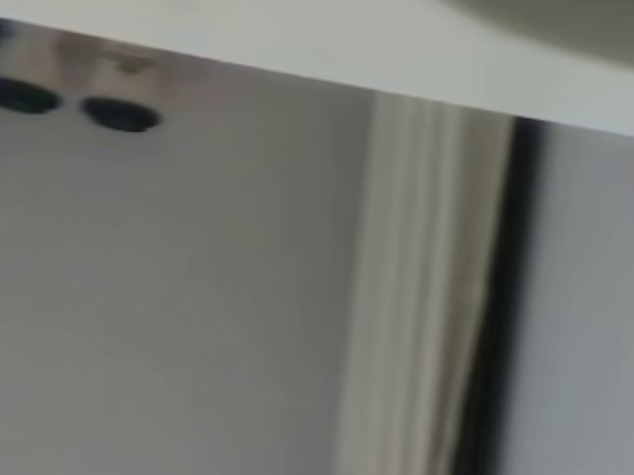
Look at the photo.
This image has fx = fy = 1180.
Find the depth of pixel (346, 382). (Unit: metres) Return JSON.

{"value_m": 1.342}

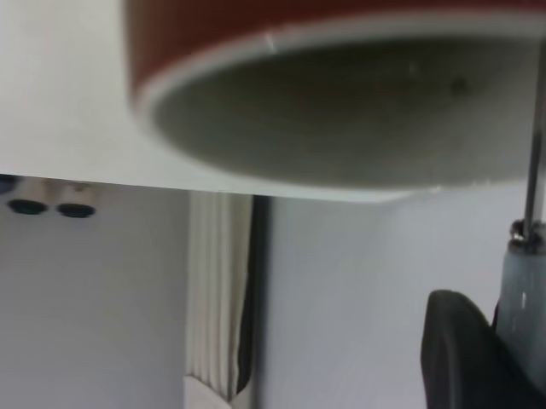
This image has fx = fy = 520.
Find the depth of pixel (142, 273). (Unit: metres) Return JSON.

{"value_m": 1.427}

